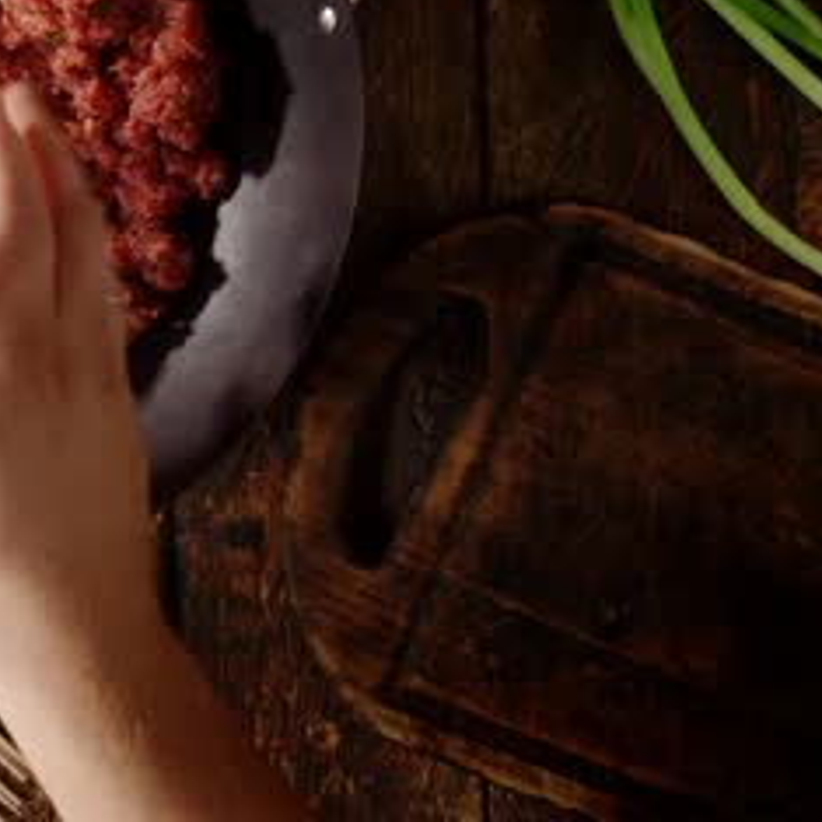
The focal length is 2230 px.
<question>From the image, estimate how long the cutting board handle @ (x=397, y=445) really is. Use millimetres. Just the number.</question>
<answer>100</answer>
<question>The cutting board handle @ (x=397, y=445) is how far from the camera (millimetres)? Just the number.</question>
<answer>704</answer>
